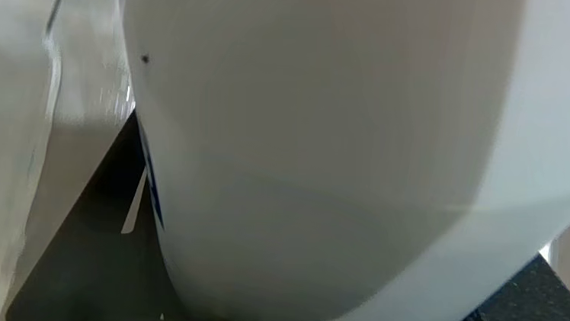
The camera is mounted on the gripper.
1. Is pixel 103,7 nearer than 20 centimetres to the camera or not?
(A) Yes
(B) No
(B)
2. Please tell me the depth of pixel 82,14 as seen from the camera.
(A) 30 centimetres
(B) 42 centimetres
(A)
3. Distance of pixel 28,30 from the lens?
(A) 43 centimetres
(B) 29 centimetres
(B)
